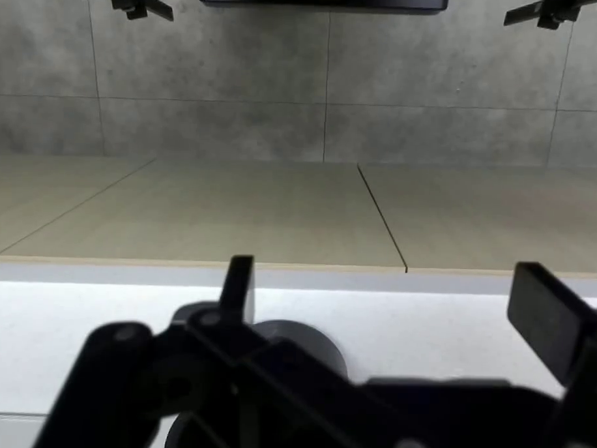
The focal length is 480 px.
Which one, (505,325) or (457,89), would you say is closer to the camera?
(505,325)

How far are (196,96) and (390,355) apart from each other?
0.959m

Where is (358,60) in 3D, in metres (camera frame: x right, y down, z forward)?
(0.149, -0.409, 1.195)

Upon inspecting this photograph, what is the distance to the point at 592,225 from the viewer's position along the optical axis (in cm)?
67.1

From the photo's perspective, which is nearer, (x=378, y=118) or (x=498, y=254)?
(x=498, y=254)

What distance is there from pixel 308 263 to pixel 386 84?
2.683 ft

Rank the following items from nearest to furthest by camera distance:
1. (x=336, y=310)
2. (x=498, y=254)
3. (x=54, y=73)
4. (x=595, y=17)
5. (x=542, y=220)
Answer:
(x=336, y=310), (x=498, y=254), (x=542, y=220), (x=595, y=17), (x=54, y=73)

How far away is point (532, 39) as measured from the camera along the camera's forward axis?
45.90 inches

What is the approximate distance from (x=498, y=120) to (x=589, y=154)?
10.16 inches

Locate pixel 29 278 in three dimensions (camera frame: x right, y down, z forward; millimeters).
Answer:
(-266, 54, 470)

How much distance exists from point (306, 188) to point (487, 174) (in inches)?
15.88

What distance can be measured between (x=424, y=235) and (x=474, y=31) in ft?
2.558

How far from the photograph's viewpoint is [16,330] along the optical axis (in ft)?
1.577

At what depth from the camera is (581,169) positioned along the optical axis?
42.69 inches

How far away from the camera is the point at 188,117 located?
4.130ft

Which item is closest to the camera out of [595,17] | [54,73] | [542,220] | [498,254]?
[498,254]

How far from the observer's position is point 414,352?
0.478 metres

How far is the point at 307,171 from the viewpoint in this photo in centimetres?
101.4

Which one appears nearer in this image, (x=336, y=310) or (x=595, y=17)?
(x=336, y=310)

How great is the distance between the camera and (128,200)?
780mm

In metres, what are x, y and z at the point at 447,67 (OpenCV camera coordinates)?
(0.370, -0.390, 1.192)

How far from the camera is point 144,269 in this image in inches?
19.57

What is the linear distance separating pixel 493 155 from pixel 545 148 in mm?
134
